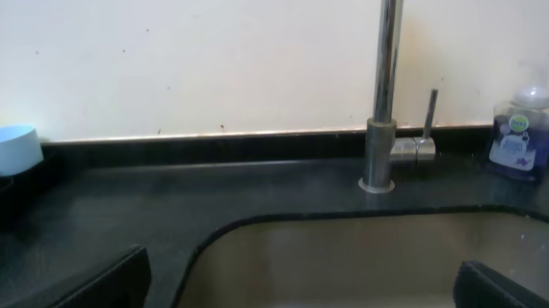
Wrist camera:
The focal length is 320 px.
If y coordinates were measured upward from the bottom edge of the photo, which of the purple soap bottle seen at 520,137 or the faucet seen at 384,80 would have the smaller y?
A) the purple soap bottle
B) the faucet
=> A) the purple soap bottle
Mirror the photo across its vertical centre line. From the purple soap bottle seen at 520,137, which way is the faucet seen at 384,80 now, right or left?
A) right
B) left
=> A) right
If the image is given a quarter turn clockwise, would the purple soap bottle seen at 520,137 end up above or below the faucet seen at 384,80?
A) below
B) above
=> A) below
